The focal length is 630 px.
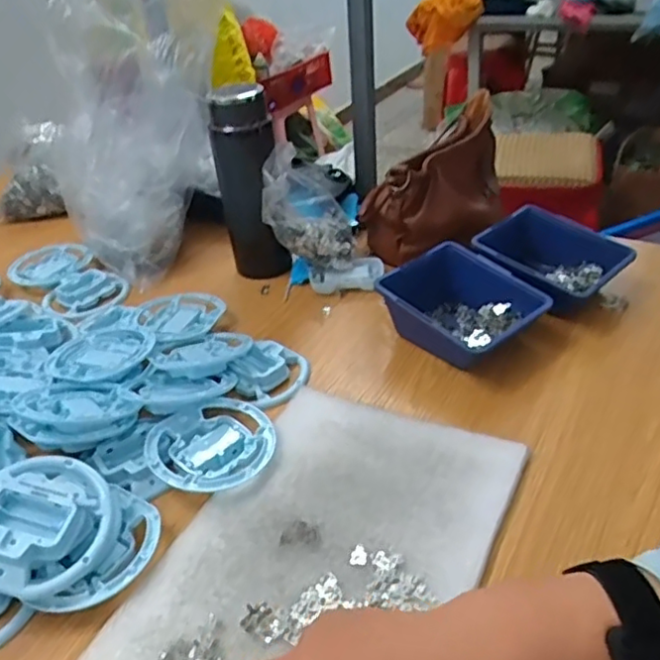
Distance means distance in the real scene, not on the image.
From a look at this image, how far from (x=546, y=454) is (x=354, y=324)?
0.858 feet

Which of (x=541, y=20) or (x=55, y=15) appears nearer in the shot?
(x=55, y=15)

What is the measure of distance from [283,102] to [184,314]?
1736 mm

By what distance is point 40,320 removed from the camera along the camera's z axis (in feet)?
2.165

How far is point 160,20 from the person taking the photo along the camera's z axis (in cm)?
75.0

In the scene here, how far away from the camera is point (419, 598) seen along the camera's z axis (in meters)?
0.412

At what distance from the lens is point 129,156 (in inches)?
29.93

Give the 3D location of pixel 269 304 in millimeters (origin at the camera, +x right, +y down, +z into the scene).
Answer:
(-72, -30, 738)

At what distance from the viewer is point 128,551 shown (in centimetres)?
45.9

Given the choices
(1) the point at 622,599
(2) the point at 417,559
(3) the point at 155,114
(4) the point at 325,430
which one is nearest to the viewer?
(1) the point at 622,599

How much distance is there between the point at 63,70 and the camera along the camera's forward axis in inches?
29.46

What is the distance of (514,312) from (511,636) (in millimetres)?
401

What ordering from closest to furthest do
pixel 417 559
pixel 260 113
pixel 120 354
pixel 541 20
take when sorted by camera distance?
pixel 417 559 < pixel 120 354 < pixel 260 113 < pixel 541 20

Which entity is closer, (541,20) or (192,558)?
(192,558)

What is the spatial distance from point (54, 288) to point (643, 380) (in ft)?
2.197

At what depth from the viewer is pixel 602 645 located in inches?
11.12

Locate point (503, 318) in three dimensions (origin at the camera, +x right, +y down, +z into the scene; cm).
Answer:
(17.8, -1.2, 64.1)

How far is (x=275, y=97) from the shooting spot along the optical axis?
220.0 centimetres

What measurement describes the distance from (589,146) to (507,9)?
581 mm

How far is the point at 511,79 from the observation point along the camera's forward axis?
221.5 centimetres

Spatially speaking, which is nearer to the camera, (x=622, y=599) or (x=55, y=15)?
(x=622, y=599)

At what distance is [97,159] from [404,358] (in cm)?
44.4

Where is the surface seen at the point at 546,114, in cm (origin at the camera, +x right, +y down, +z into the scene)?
(68.8, -68.4, 199.0)
